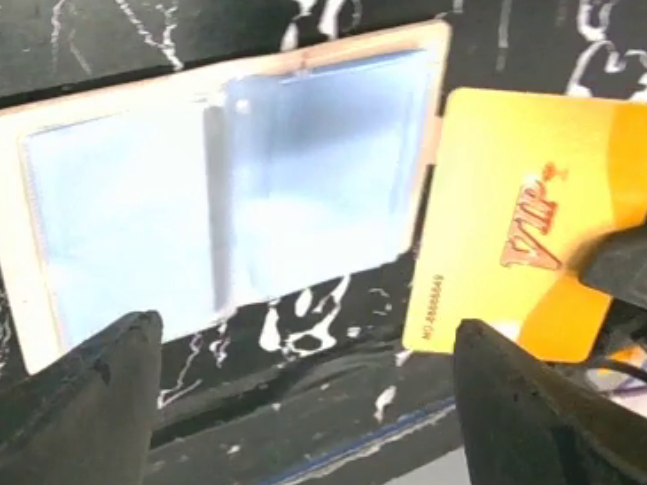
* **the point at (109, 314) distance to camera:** 0.257 metres
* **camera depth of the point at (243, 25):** 0.226 metres
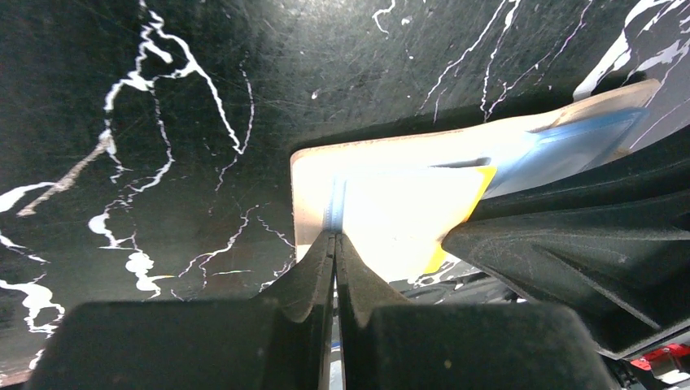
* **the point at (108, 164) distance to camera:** 0.088 metres
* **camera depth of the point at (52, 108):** 0.073 metres
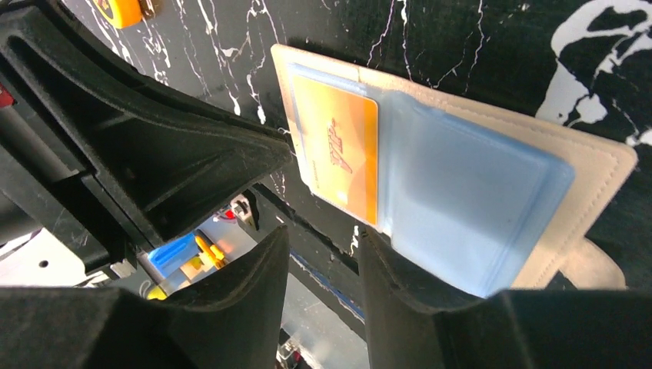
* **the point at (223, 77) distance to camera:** 0.248 metres
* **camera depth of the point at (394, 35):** 0.130 metres
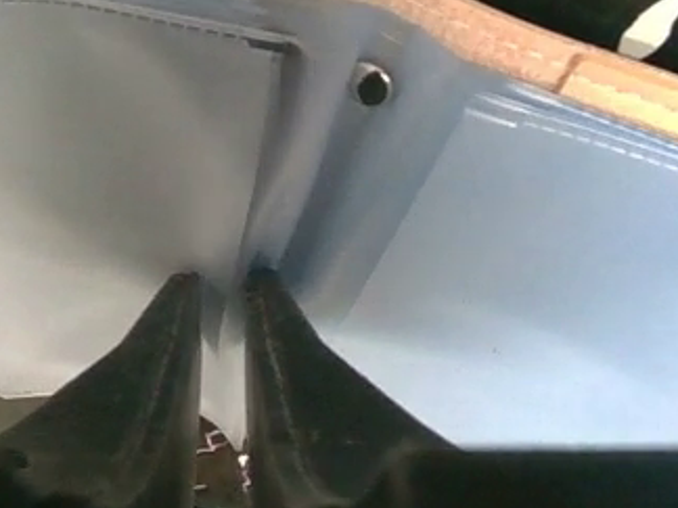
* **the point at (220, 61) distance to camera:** 0.111 metres
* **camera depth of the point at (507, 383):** 0.152 metres
